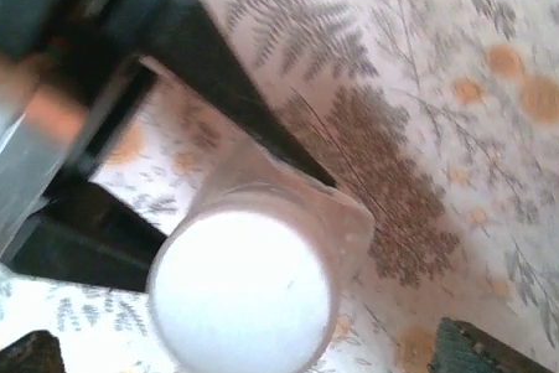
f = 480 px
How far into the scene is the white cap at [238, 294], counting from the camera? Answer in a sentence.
The white cap at [238, 294] lies at roughly 9.3 centimeters from the camera.
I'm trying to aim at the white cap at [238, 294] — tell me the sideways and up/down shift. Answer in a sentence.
Centering the claw on the white cap at [238, 294] means moving it 0.2 centimeters left and 1.2 centimeters up.
